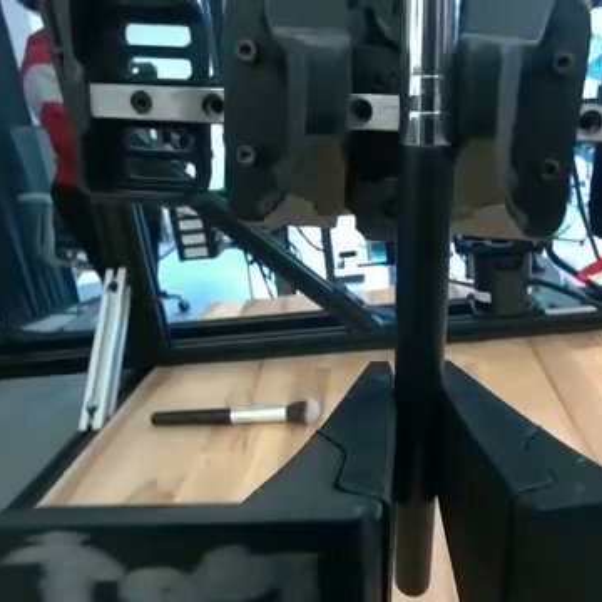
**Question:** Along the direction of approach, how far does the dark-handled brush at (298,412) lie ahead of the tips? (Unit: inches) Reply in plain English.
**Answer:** Measured along the approach axis, the fingertips are short of the dark-handled brush at (298,412) by 10.5 inches.

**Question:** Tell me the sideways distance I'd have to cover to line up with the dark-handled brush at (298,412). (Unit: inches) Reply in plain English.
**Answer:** With respect to the gripper tips, the lateral displacement of the dark-handled brush at (298,412) is 2.6 inches left.

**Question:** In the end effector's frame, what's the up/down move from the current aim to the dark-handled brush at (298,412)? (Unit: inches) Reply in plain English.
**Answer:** On the wrist cam picture, the dark-handled brush at (298,412) is away from where the fingers aim, vertically, by 6.9 inches down.

